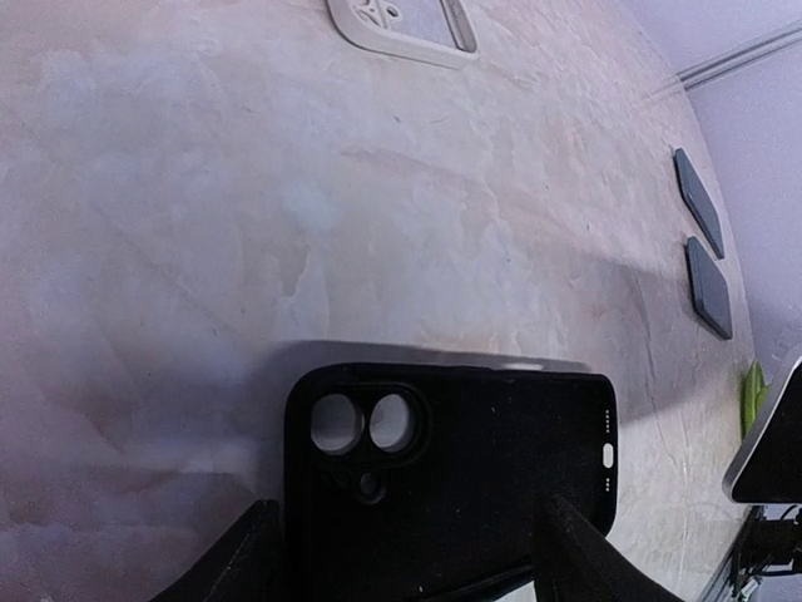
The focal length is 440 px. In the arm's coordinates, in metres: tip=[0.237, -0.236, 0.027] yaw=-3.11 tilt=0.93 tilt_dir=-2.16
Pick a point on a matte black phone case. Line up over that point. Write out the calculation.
Matte black phone case: at (441, 526)
Going straight down, the gripper lands at: (362, 507)
Gap right in the picture ≈ 0.027 m
Gap up in the picture ≈ -0.010 m
Picture right, in the arm's axes = (cos(yaw), sin(yaw)) = (cos(-3.11), sin(-3.11)) = (-1.000, -0.032)
Picture up, in the arm's axes = (-sin(yaw), cos(yaw)) = (0.032, -1.000)
Move = gap right × picture right + gap up × picture up = 0.027 × (-1.000, -0.032) + (-0.010) × (0.032, -1.000) = (-0.027, 0.009) m
New position = tip + move = (0.237, -0.236) + (-0.027, 0.009) = (0.210, -0.227) m
Length of the move = √((-0.027)² + 0.009²) = 0.028 m
Lined up before moving (within 0.02 m)? 0.028 ≥ 0.02, so no
